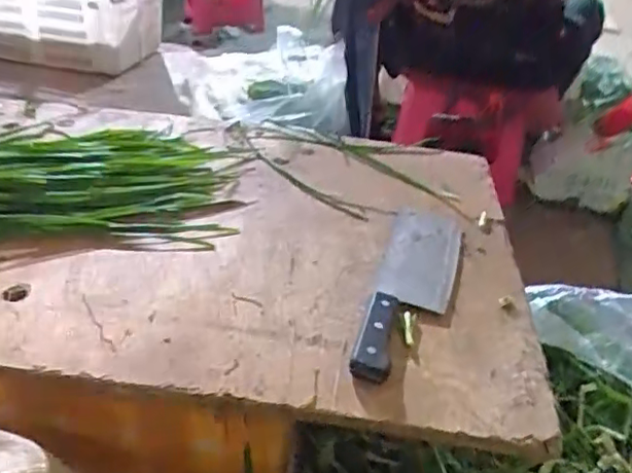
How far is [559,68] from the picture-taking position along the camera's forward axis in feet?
5.429

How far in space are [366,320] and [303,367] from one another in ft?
0.233

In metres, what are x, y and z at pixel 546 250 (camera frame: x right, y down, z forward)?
(0.616, 0.037, 1.687)

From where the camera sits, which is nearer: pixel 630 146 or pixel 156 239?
pixel 156 239

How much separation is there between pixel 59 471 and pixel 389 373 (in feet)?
0.813

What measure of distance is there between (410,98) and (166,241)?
114.3 centimetres

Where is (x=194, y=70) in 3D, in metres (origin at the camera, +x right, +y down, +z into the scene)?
(-0.400, -0.545, 2.065)

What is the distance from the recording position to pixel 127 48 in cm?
219.8

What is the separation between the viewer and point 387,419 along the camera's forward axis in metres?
0.459

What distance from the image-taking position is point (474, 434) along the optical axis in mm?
459

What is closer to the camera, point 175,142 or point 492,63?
point 175,142

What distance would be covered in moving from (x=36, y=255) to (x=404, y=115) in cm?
123.4

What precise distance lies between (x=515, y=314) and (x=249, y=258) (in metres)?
0.253

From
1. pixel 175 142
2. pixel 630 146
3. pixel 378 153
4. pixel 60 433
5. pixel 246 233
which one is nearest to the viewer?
pixel 60 433

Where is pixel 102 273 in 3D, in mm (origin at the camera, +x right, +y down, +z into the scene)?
(-194, 33, 572)

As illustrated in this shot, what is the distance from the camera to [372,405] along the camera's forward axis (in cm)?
46.6

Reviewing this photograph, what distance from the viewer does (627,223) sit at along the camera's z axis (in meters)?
1.593

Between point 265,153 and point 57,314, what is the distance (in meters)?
0.370

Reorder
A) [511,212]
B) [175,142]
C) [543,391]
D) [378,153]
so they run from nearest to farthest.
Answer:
1. [543,391]
2. [175,142]
3. [378,153]
4. [511,212]

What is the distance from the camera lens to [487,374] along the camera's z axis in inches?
20.27

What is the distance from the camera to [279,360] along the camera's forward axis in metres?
0.501

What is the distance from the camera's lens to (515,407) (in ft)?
1.597

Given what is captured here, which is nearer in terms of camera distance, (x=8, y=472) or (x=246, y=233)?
(x=8, y=472)
